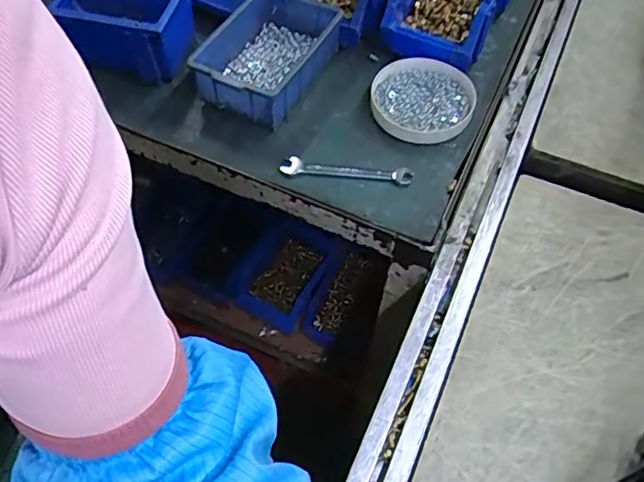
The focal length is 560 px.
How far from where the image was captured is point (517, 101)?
0.616 meters

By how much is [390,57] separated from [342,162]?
15.4 cm

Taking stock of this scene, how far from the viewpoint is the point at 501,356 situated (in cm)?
45.2

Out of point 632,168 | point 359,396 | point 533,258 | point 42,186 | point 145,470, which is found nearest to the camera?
point 42,186

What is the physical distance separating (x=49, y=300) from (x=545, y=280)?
41.2 cm

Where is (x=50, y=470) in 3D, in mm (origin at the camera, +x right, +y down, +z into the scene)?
(-121, 103, 249)

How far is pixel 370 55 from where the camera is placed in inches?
24.08

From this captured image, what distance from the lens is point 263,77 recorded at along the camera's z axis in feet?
1.905

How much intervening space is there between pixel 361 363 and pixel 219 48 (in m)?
0.483

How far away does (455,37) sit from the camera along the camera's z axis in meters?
0.604

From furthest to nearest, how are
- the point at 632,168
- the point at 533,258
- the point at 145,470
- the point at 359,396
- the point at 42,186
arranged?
the point at 359,396 > the point at 632,168 > the point at 533,258 > the point at 145,470 > the point at 42,186

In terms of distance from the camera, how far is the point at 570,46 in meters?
0.664

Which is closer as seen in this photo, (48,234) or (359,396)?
(48,234)

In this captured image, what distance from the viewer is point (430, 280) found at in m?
0.487

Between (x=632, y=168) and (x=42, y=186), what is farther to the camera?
(x=632, y=168)

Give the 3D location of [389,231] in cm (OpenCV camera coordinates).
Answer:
(5.9, -0.8, 49.0)

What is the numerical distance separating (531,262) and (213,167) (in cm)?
30.5

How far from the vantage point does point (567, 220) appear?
51.6cm

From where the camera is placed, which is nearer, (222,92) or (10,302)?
(10,302)

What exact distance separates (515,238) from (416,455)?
0.219m

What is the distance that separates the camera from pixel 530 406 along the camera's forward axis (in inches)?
16.85

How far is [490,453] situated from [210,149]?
36.5cm

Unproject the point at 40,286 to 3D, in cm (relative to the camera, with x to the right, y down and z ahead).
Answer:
(-9.9, 1.6, 19.6)
